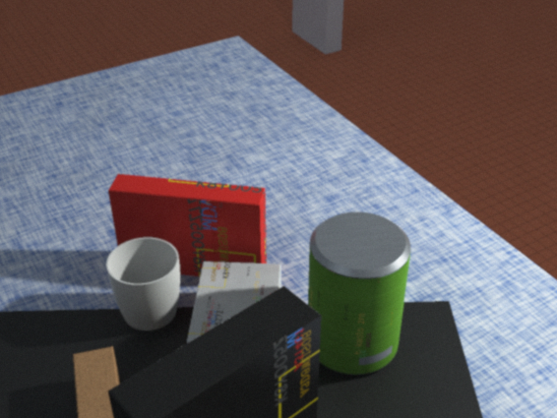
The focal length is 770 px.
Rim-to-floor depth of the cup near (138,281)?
5.4 centimetres
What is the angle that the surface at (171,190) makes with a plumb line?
89 deg
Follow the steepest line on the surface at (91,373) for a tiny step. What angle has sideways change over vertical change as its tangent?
90 deg
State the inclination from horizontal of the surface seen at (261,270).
0 deg
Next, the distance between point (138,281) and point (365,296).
21.9 centimetres
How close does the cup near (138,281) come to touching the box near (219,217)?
2.2 centimetres
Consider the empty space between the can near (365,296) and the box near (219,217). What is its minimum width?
6.7 centimetres
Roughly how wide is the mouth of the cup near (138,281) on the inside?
5.5 centimetres
